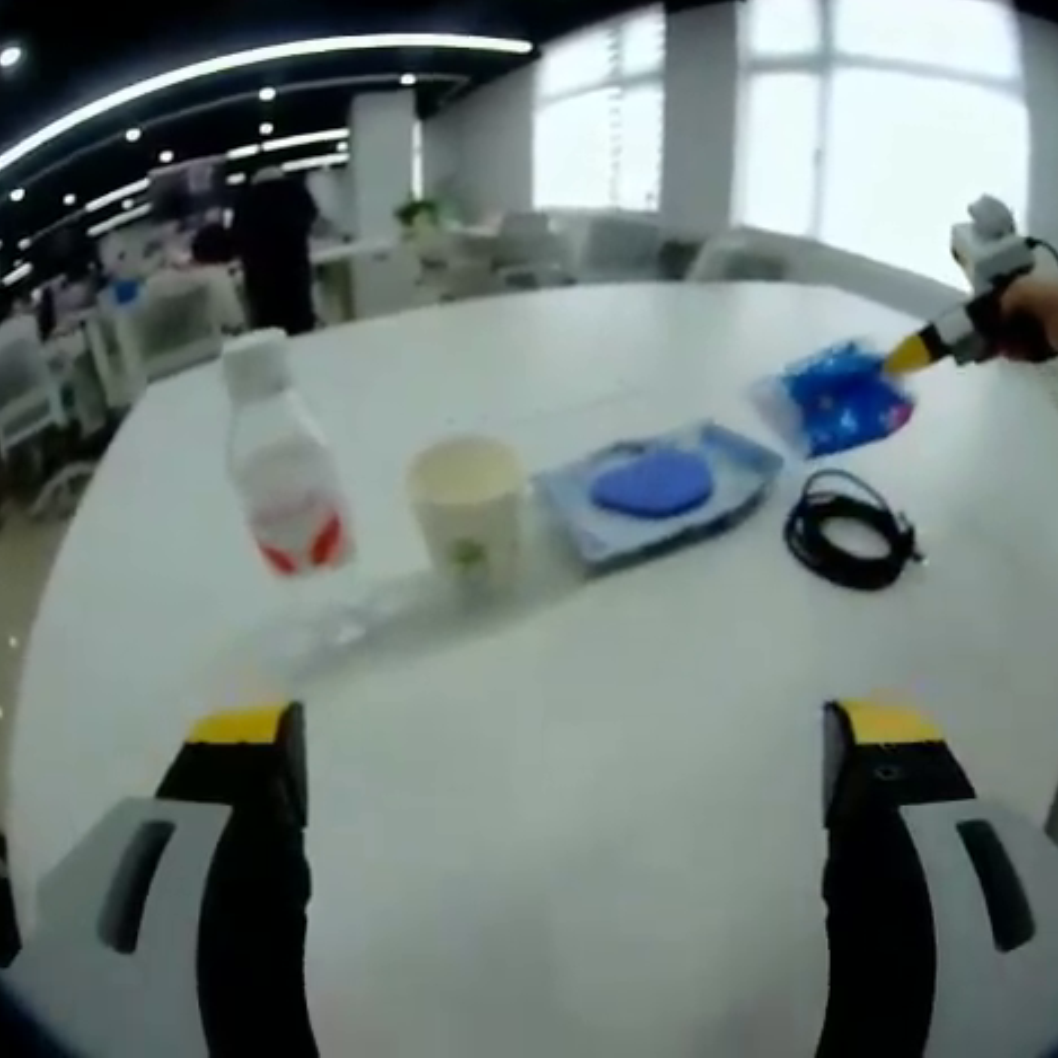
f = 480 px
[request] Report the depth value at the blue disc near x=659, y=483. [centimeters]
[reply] The blue disc near x=659, y=483 sits about 37.2 centimeters away.
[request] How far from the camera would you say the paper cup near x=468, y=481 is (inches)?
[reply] It's 10.0 inches away.
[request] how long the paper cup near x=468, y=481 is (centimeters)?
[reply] I'd put the paper cup near x=468, y=481 at 9.2 centimeters.
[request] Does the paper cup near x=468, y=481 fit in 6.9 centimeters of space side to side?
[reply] Yes.
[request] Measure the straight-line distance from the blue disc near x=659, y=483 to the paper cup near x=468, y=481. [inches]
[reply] My estimate is 6.9 inches.
